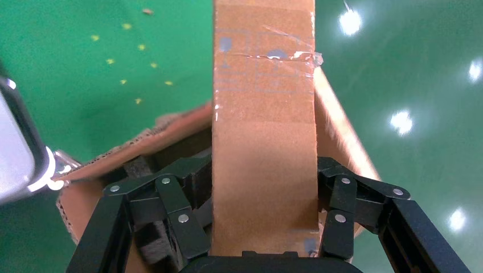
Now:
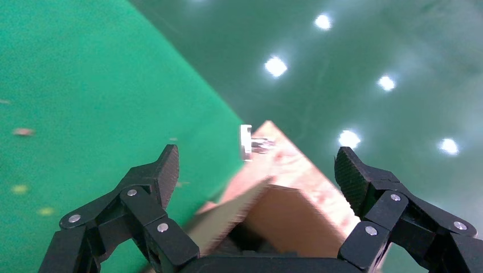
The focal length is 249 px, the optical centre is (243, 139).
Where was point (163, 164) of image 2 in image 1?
on the gripper
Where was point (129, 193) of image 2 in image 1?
on the gripper
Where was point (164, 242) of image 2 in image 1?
on the gripper
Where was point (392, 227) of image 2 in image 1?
on the gripper
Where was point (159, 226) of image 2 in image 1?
on the gripper
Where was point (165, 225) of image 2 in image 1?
on the gripper
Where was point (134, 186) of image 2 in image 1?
on the gripper
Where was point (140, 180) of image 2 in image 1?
on the gripper
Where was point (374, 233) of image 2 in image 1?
on the gripper
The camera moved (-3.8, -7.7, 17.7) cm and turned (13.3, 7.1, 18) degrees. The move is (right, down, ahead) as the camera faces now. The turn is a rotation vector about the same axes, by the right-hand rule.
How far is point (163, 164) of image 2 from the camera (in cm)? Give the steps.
In image 1: it moves with the camera, so can't triangulate
Depth by eye ≈ 12.4 cm
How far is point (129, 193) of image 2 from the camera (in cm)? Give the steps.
In image 1: it moves with the camera, so can't triangulate
Depth by eye ≈ 9.9 cm
